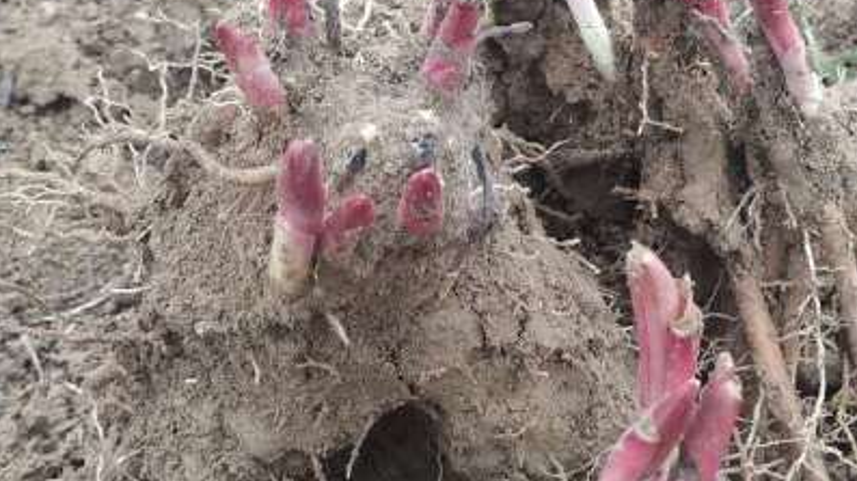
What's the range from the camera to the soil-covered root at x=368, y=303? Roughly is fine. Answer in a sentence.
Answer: Measured from the camera, the soil-covered root at x=368, y=303 is 56 centimeters away.
